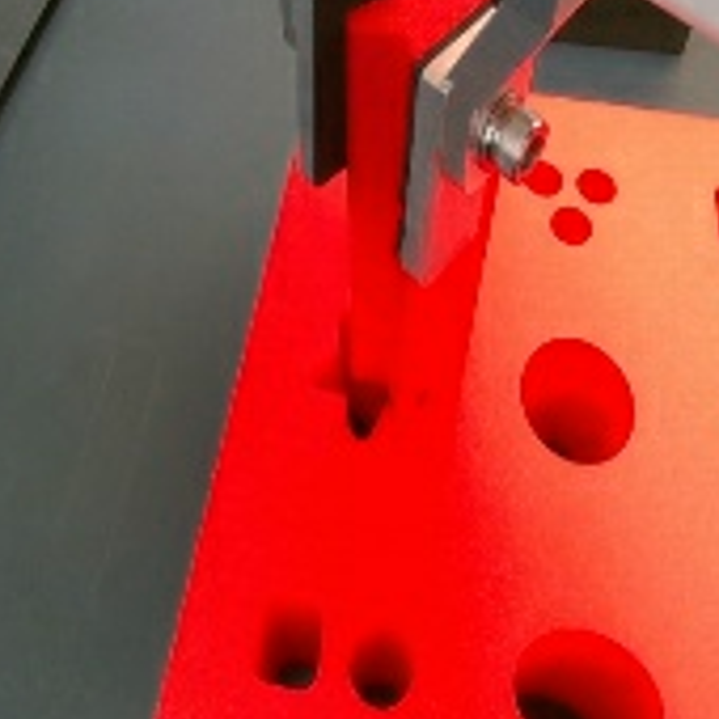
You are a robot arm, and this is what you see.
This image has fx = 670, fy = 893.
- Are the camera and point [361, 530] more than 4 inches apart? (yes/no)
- Yes.
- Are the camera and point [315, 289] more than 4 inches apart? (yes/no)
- Yes.
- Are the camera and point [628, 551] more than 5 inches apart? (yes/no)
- Yes.
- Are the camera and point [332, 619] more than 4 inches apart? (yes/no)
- Yes.
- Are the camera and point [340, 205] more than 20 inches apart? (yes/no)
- No.
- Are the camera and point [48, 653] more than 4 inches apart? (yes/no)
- Yes.
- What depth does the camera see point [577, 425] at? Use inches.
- 9 inches.
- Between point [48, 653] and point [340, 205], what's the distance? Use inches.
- 6 inches.
